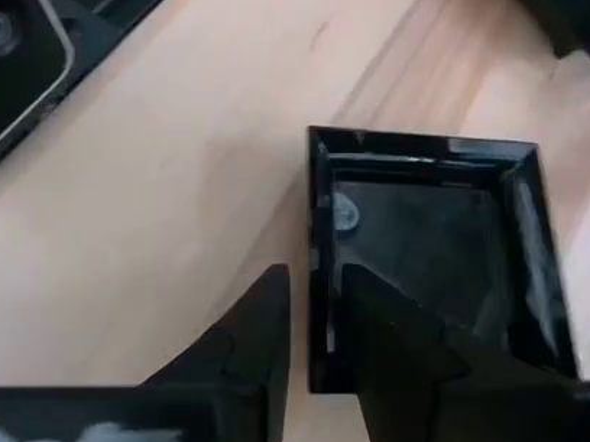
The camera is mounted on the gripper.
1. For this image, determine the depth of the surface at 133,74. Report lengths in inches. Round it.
5in.
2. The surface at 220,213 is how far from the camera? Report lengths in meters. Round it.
0.12m.
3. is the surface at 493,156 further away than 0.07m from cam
Yes.
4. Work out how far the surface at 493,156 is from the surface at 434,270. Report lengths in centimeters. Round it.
3cm.
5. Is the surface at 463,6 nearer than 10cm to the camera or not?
No.
